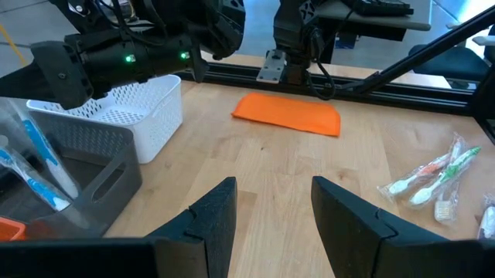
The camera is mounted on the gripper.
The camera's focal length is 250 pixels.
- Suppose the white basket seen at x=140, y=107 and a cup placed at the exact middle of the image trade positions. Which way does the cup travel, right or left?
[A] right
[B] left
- B
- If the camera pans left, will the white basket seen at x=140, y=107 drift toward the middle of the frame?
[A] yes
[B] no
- A
